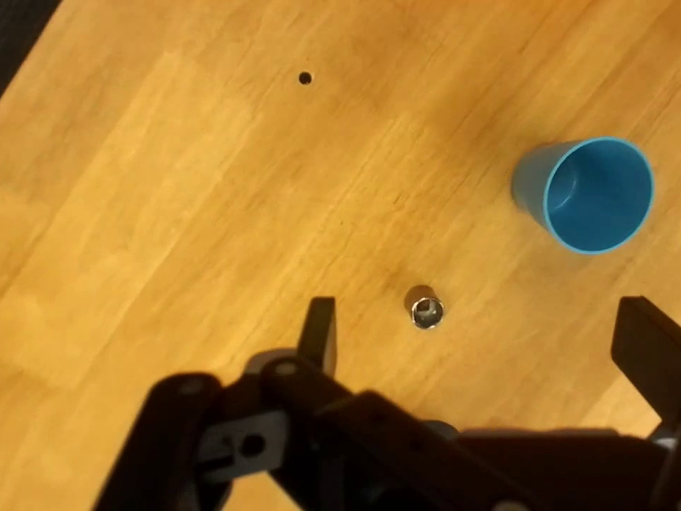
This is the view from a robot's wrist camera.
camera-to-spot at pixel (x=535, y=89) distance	15 in
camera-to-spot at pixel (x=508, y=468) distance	3 in
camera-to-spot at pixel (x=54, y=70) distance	14 in
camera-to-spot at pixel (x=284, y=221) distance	16 in
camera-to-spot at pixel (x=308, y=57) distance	15 in
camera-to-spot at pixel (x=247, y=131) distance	15 in
